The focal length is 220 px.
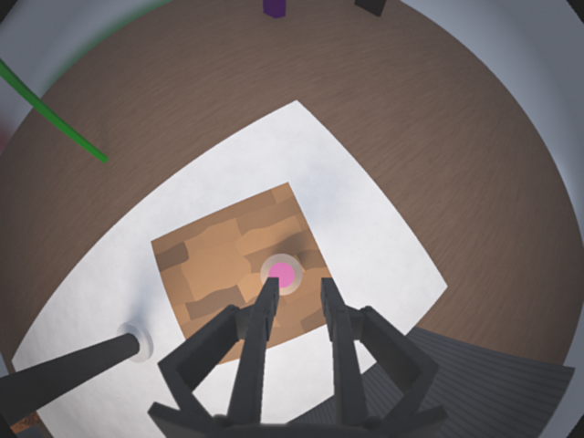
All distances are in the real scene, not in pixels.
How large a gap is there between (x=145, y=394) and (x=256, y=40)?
243.0 centimetres

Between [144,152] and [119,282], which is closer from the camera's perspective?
[119,282]

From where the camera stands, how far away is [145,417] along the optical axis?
271mm

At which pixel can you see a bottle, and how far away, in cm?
(283, 272), 24.8 cm

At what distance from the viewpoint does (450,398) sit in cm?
29.2

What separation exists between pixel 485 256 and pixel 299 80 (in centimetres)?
196.7

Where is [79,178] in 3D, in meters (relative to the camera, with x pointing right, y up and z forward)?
(-1.745, 0.334, 1.167)

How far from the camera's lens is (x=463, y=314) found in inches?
42.48

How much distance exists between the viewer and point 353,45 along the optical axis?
5.301 feet

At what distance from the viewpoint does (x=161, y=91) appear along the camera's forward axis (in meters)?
1.373

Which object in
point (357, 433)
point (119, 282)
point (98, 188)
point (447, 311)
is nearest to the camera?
point (357, 433)

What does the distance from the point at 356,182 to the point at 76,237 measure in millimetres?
1873

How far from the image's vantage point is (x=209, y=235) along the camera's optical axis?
38.2 centimetres

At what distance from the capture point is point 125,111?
132.2cm

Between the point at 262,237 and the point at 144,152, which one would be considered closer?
the point at 262,237

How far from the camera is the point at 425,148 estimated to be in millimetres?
1351

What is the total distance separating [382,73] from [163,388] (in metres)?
2.319

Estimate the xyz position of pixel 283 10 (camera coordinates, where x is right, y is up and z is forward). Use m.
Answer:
(-0.095, 2.297, 1.622)
